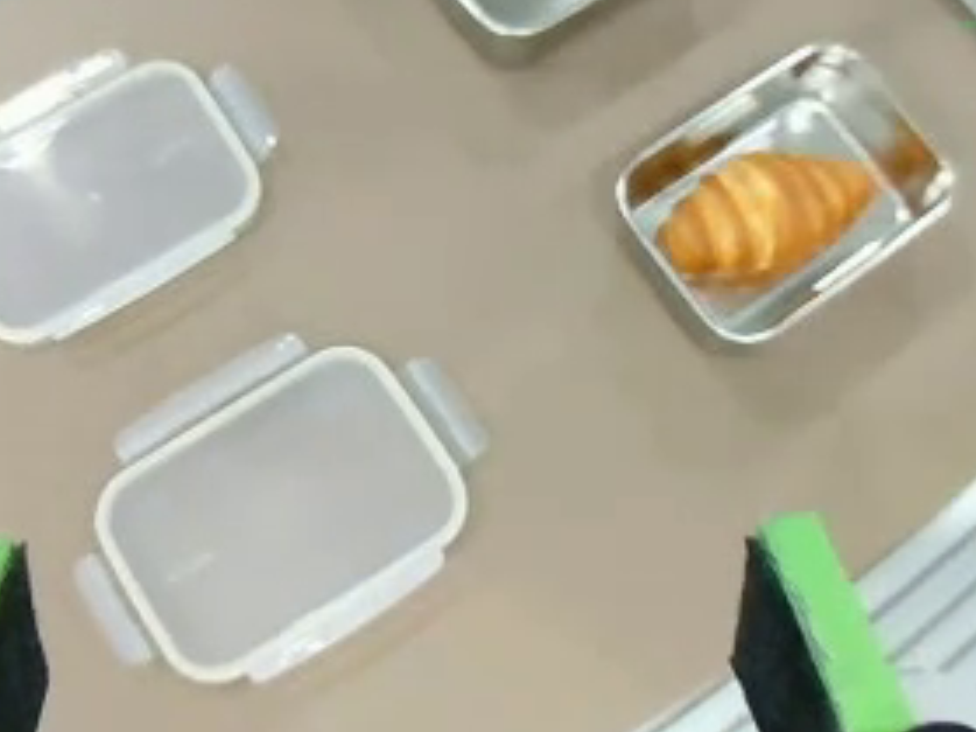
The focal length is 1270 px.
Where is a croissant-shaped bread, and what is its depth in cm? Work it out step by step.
Position in the image: (760, 215)
Edge pixels: (731, 161), (801, 266)
Apparent size = √((801 − 731)² + (266 − 161)²) = 126 px
Real size ≈ 7.4 cm
Depth = focal length × real size ÷ apparent size = 1270 × 7.4 ÷ 126 = 74.6 cm
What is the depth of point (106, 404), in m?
0.71
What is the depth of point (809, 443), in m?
0.69
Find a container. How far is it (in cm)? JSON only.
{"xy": [823, 103], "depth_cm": 75.9}
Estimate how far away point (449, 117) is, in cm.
77.5
